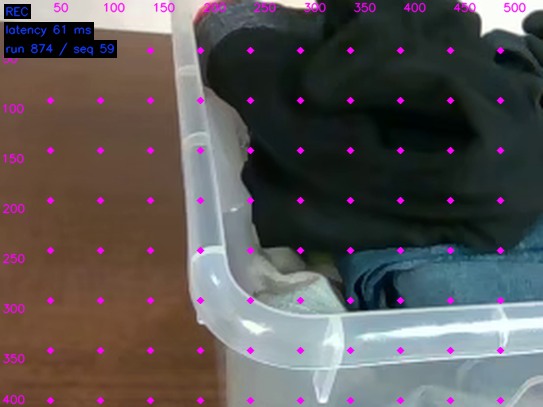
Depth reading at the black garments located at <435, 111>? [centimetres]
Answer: About 22.0 centimeters
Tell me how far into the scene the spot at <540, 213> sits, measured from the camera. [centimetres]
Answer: About 23.9 centimeters
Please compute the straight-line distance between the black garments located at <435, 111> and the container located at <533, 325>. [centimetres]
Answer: About 8.9 centimeters
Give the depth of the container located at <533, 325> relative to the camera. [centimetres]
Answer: About 15.8 centimeters
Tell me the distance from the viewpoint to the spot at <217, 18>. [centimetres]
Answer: About 29.8 centimeters
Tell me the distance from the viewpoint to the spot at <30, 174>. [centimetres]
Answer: About 41.0 centimeters
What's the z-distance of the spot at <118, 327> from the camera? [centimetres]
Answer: About 31.5 centimeters
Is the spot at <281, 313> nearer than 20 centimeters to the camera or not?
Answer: Yes
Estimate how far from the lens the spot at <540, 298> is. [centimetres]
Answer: About 23.5 centimeters
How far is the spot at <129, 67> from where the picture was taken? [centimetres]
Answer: About 53.9 centimeters
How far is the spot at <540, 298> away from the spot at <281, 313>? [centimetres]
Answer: About 12.8 centimeters
